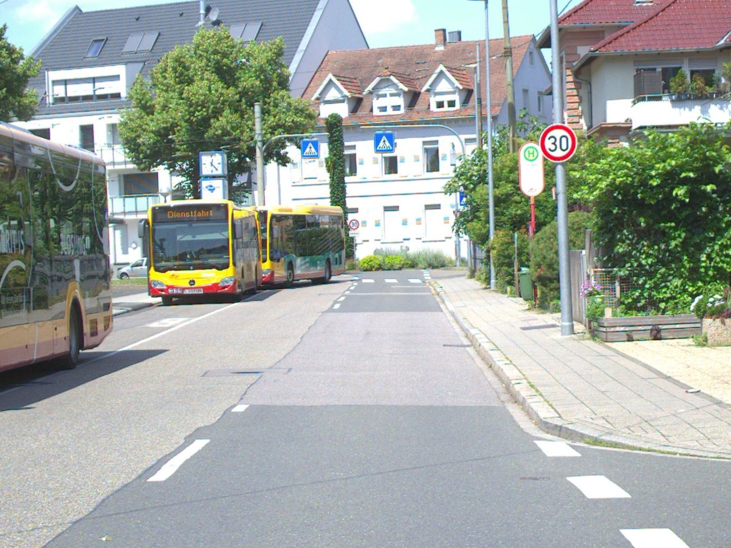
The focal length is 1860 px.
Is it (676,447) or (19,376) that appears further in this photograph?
(19,376)

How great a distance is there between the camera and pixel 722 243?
28098 mm

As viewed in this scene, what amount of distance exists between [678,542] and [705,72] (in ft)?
171

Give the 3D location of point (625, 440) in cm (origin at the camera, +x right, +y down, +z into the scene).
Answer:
(211, 133, 1502)

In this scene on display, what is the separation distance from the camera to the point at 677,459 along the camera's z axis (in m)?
13.9

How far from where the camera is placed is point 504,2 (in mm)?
55758

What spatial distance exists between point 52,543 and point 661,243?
1935 cm

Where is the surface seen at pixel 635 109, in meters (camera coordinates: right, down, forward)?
(8.67, -5.28, 59.87)

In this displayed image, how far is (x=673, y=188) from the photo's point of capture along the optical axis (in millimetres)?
27927

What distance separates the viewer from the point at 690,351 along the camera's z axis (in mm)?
24155

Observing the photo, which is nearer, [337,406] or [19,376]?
[337,406]

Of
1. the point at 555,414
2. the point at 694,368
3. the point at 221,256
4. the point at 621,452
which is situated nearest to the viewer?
the point at 621,452

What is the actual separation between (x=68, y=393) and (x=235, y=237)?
33760 mm

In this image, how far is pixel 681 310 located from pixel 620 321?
1.79 meters

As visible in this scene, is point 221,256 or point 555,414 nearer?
point 555,414

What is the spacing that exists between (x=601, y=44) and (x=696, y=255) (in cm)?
3728

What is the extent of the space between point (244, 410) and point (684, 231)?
11607 millimetres

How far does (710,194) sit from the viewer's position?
2798 cm

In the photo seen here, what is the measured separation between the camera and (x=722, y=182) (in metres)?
27.9

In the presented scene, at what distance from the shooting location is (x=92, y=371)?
25.4m

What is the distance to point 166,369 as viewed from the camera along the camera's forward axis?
82.2 feet

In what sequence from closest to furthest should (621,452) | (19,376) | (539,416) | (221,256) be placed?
1. (621,452)
2. (539,416)
3. (19,376)
4. (221,256)

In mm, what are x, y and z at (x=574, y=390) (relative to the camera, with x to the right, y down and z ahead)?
(2159, 1195, 19198)
